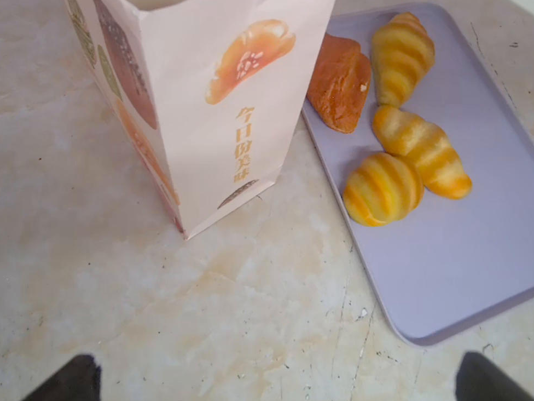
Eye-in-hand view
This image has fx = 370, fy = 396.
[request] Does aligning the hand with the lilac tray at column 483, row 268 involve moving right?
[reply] yep
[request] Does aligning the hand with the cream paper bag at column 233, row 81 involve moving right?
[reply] nope
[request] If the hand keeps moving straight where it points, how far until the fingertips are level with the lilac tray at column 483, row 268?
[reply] 0.242 meters
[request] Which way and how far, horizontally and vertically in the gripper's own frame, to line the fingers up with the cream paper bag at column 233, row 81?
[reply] left: 0.021 meters and up: 0.036 meters
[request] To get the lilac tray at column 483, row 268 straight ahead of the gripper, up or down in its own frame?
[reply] down
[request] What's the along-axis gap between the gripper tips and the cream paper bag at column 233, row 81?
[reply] 0.135 meters
